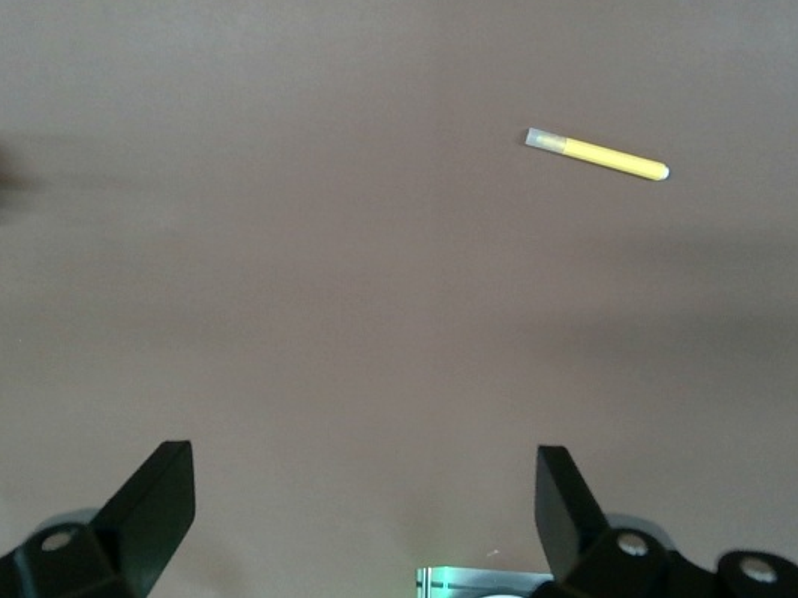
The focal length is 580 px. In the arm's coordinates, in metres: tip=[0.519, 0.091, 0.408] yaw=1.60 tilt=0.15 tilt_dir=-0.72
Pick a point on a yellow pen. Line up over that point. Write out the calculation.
Yellow pen: at (597, 157)
Where the gripper would land: (438, 210)
Gap right in the image: about 0.148 m
Gap up in the image: about 0.053 m
Image right, in the arm's axes = (cos(yaw), sin(yaw)) = (cos(1.60), sin(1.60)) = (-0.029, 1.000)
Image up, in the arm's axes = (-sin(yaw), cos(yaw)) = (-1.000, -0.029)
Move = gap right * image right + gap up * image up = 0.148 * (-0.029, 1.000) + 0.053 * (-1.000, -0.029) = (-0.057, 0.146) m
Goal = tip + move = (0.519, 0.091) + (-0.057, 0.146) = (0.462, 0.237) m
Length of the move = sqrt((-0.057)^2 + 0.146^2) = 0.157 m
Lined up before the move (within 0.02 m)? 0.157 >= 0.02, so no
